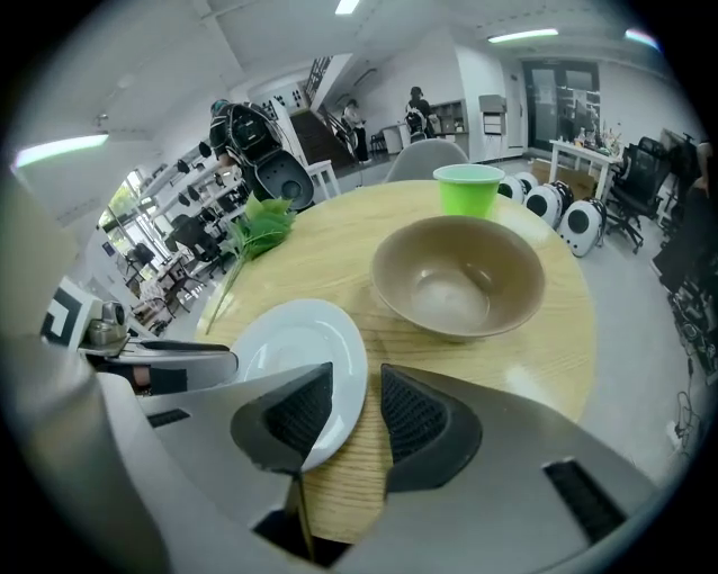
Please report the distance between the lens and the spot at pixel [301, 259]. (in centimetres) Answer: The range from the camera to the spot at pixel [301, 259] is 26.3 cm.
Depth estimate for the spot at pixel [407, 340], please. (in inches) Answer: The distance between the lens and the spot at pixel [407, 340] is 4.9 in.
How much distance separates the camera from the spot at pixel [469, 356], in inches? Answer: The spot at pixel [469, 356] is at a depth of 3.9 in.
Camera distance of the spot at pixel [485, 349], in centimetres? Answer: The range from the camera to the spot at pixel [485, 349] is 9.8 cm.
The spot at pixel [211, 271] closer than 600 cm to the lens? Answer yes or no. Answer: Yes.
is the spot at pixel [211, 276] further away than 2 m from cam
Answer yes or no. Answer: Yes.
